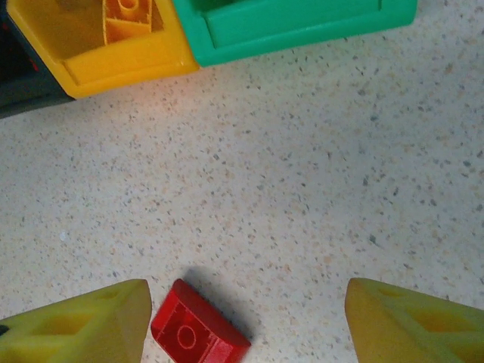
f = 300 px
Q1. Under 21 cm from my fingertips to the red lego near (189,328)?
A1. Yes.

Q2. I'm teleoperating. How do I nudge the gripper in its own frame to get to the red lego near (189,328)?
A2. 3.3 cm left / 8.2 cm down / 5.0 cm forward.

